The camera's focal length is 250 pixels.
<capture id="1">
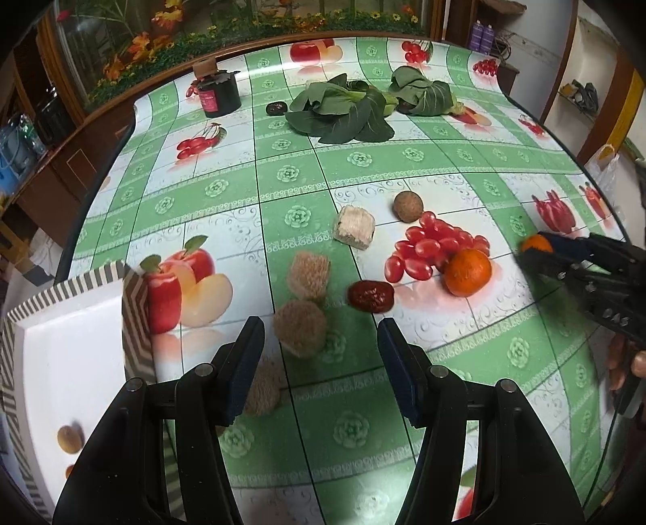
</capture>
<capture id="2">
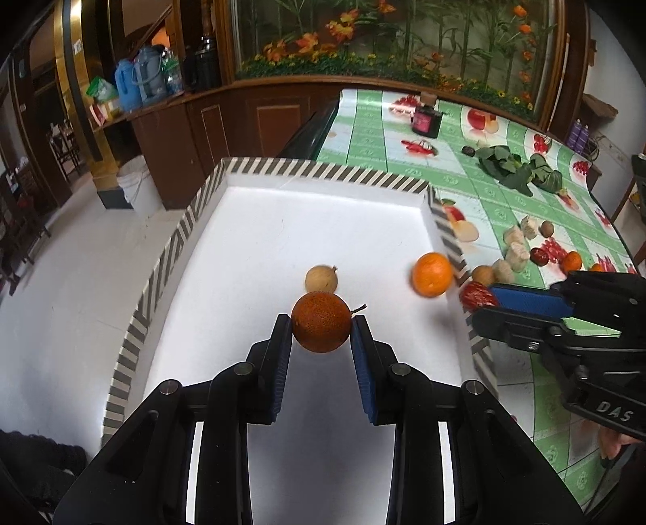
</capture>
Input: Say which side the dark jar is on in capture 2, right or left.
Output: right
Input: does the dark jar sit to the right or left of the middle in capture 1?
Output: left
